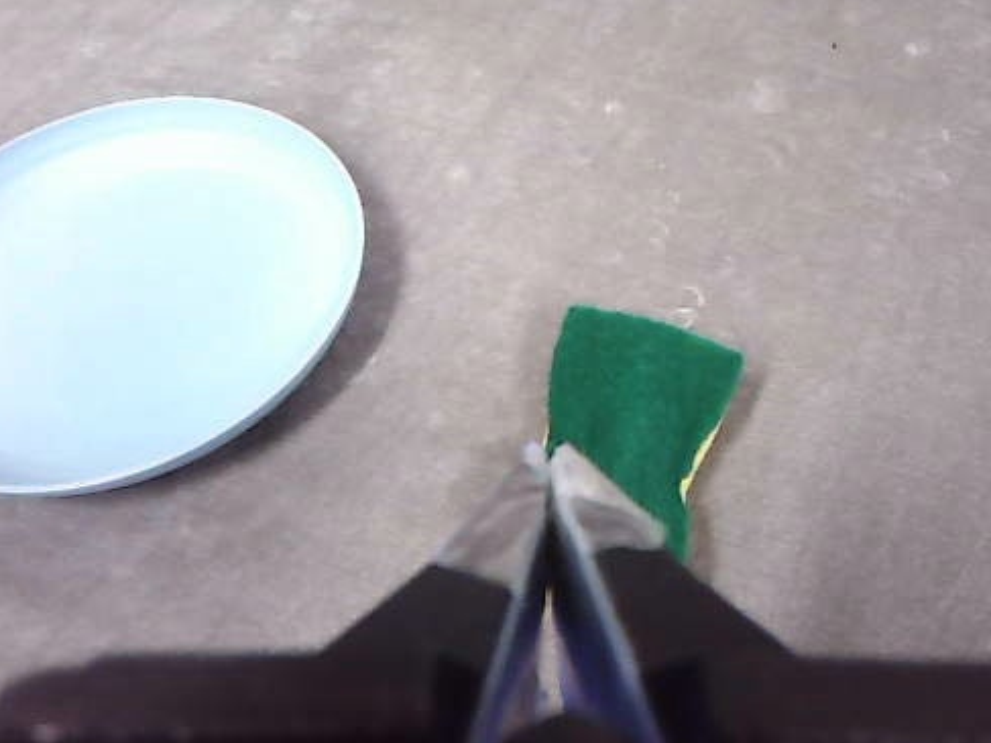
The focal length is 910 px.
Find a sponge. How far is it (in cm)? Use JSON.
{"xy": [642, 389], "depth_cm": 31.9}
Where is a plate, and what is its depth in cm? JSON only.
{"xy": [131, 277], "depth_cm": 39.7}
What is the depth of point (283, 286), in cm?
39.0
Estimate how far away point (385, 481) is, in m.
0.342
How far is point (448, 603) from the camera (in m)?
0.088
